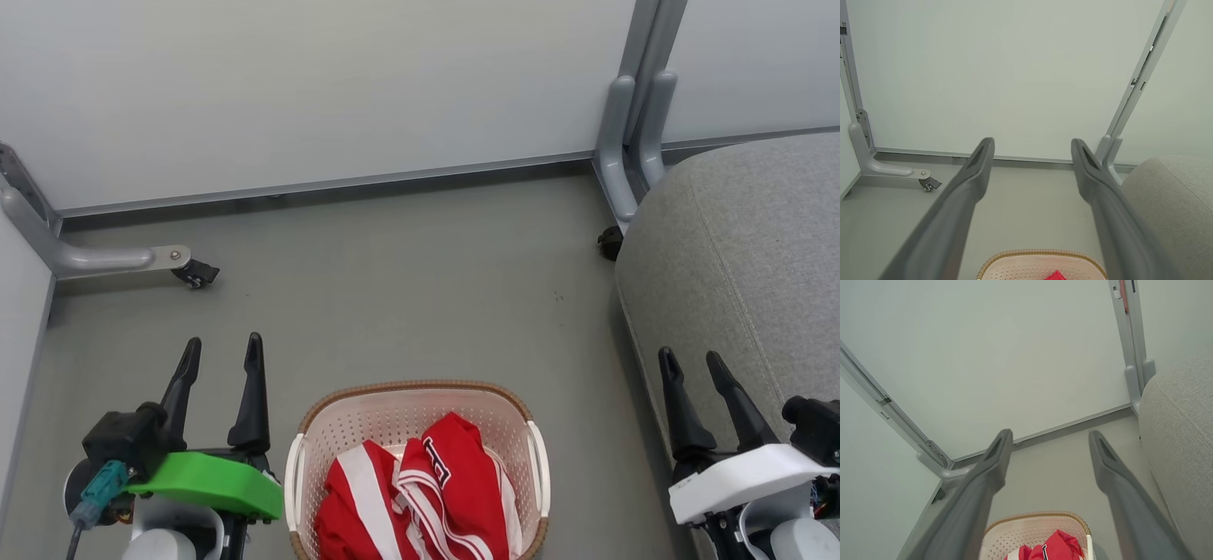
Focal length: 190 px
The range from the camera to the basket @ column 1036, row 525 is 49.0 centimeters.
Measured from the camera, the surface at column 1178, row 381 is 32.8 centimeters away.
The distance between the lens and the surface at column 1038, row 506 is 67.1 centimeters.
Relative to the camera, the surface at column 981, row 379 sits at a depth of 78.0 centimeters.
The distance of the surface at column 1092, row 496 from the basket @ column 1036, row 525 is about 21.7 centimeters.
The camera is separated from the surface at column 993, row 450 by 9.6 centimeters.
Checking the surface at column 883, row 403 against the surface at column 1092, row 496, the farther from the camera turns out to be the surface at column 883, row 403.
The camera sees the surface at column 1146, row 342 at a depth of 62.5 centimeters.
